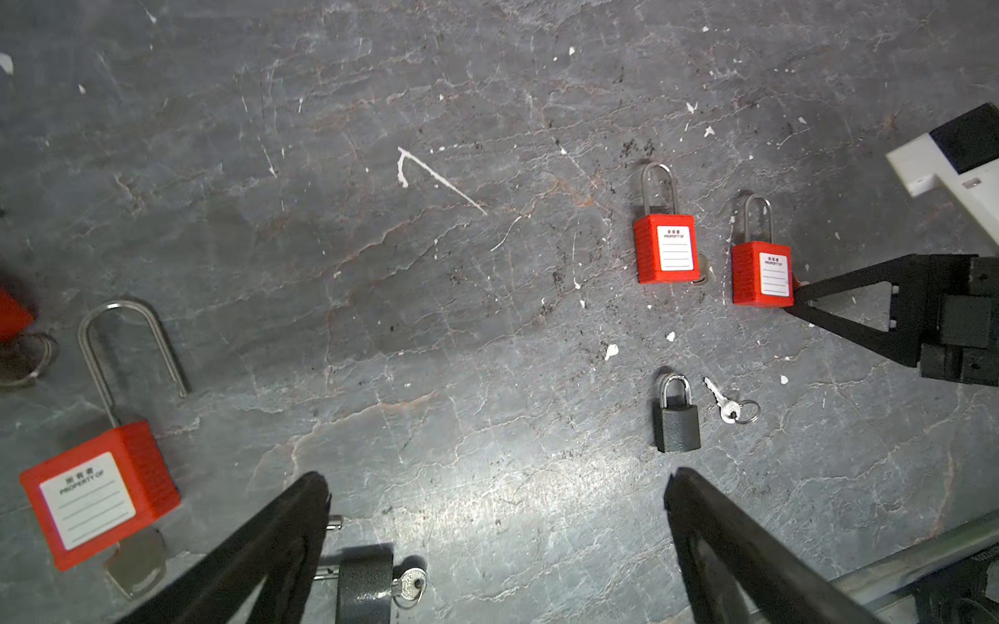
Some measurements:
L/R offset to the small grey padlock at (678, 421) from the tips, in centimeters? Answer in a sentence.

To line the gripper up with the small grey padlock at (678, 421), it needs to move 12.8 cm right.

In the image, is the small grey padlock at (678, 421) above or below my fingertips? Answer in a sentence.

The small grey padlock at (678, 421) appears above the fingertips in the image.

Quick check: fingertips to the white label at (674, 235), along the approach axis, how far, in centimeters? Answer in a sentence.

Along where the gripper points, the separation between its tips and the white label at (674, 235) is 18.1 cm.

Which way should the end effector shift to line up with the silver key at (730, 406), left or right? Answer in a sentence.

The silver key at (730, 406) lies to the gripper's right.

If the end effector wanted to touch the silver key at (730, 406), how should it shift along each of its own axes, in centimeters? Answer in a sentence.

In the end effector's own frame, reaching the silver key at (730, 406) takes a move of 18.0 cm right, 10.4 cm down and 14.1 cm forward.

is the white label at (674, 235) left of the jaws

nope

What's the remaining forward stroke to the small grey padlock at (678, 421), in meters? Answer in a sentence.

The forward offset of the small grey padlock at (678, 421) from the gripper's fingertips along the approach axis is 0.120 m.

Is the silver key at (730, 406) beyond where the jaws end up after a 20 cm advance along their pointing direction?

nope

